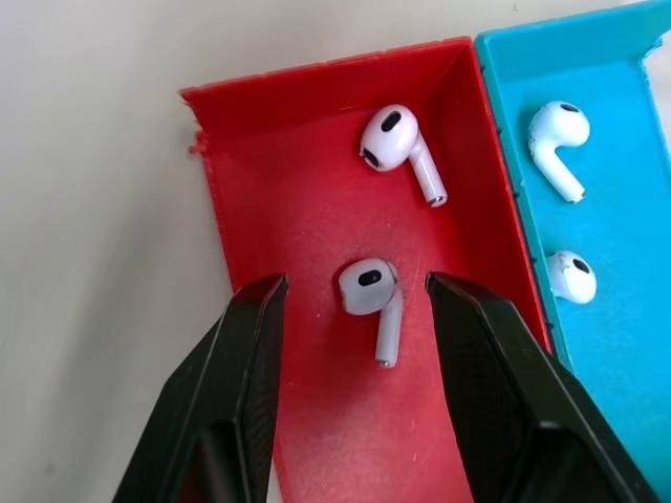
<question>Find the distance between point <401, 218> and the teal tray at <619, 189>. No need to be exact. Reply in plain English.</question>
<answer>Just about 0.09 meters.</answer>
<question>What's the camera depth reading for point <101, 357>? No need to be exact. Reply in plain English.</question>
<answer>Somewhere near 0.14 meters.</answer>
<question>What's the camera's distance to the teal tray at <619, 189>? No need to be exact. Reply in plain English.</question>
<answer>Estimated at 0.16 meters.</answer>
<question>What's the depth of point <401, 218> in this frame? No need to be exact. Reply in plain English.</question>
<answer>Looks like 0.15 meters.</answer>
